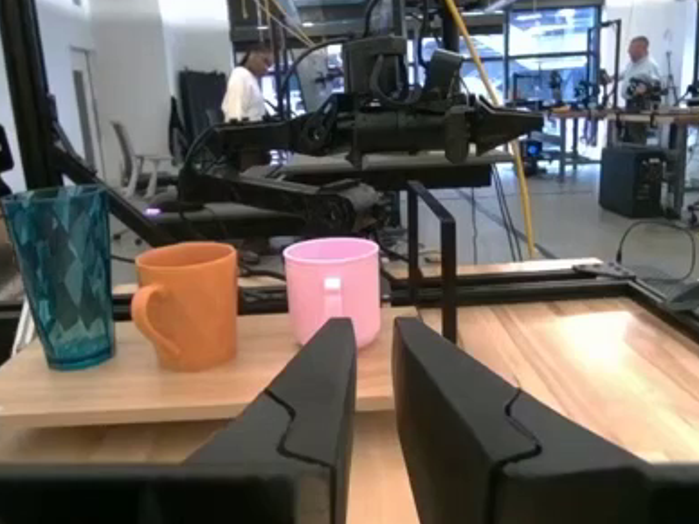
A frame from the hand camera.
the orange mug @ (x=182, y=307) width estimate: 9.1 centimetres
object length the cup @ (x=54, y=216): 15.9 centimetres
